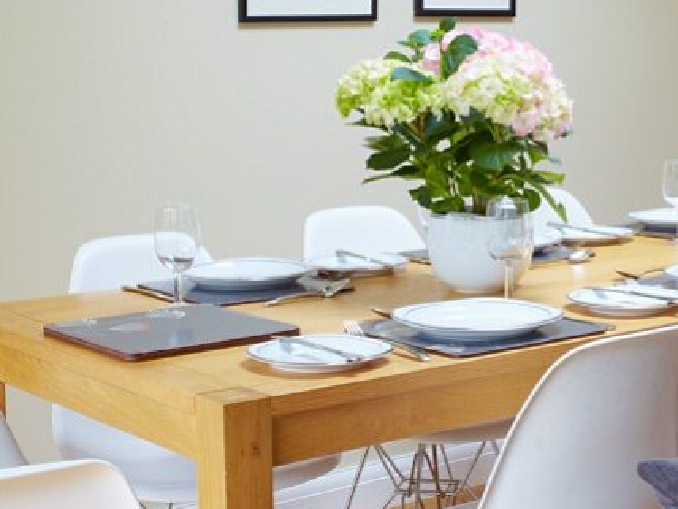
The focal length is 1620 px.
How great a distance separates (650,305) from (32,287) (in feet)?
5.54

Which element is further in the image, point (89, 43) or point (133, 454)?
point (89, 43)

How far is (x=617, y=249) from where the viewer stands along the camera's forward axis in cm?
328

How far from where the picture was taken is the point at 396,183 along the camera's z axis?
4.39 meters

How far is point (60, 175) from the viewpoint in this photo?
12.5 ft

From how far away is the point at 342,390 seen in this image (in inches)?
86.2

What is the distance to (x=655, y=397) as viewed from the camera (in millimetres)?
2330

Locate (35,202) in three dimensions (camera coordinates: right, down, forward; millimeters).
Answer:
(-678, -121, 3769)

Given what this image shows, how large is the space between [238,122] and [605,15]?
1.29 m

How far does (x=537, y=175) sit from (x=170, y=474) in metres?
0.89

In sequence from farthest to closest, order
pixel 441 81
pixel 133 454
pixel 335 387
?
pixel 133 454 > pixel 441 81 > pixel 335 387

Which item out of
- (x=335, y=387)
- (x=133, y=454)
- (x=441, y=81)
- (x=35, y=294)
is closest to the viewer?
(x=335, y=387)

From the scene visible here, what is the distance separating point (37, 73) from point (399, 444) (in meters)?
1.46

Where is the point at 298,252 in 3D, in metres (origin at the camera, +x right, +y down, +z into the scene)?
(-0.10, -0.01, 4.21)

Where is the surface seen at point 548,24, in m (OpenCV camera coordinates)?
(0.60, -0.66, 4.60)

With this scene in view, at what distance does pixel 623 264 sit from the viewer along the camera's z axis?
3.09 metres

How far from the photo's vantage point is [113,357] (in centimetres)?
240

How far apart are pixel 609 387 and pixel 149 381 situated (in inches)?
24.7

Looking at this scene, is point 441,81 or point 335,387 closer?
point 335,387

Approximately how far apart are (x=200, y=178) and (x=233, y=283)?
1.20 meters

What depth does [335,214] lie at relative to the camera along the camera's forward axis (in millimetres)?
3604

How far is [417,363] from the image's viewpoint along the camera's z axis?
90.4 inches
